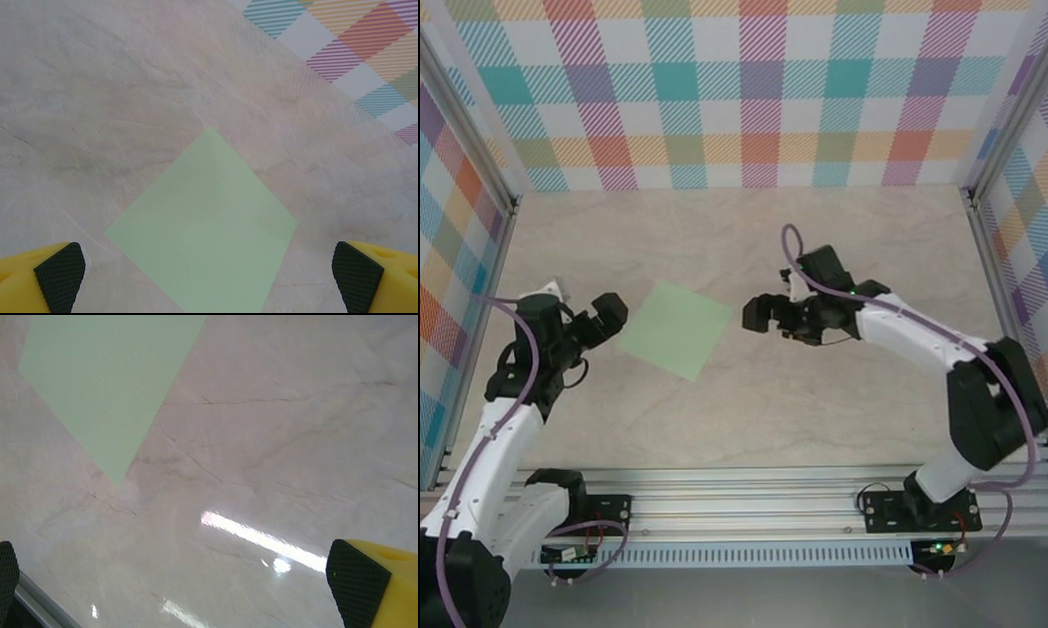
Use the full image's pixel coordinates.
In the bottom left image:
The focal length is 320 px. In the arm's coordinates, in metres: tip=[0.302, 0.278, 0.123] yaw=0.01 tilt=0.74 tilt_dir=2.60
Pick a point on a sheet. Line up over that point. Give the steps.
Sheet: pixel (117, 345)
Spot straight below the gripper: (293, 481)
Offset right in the picture ≈ -0.137 m
Offset up in the picture ≈ 0.091 m
Picture right, in the arm's axes = (cos(yaw), sin(yaw)) = (cos(0.01), sin(0.01)) = (1.000, 0.010)
Picture up, in the arm's axes = (-sin(yaw), cos(yaw)) = (-0.010, 1.000)
Move = offset right × picture right + offset up × picture up = -0.137 × (1.000, 0.010) + 0.091 × (-0.010, 1.000) = (-0.138, 0.090) m
Target = tip + move = (0.302, 0.278) + (-0.138, 0.090) = (0.164, 0.368) m
Length of the move = √((-0.138)² + 0.090²) = 0.165 m
Lined up before moving (within 0.02 m)? 0.165 ≥ 0.02, so no
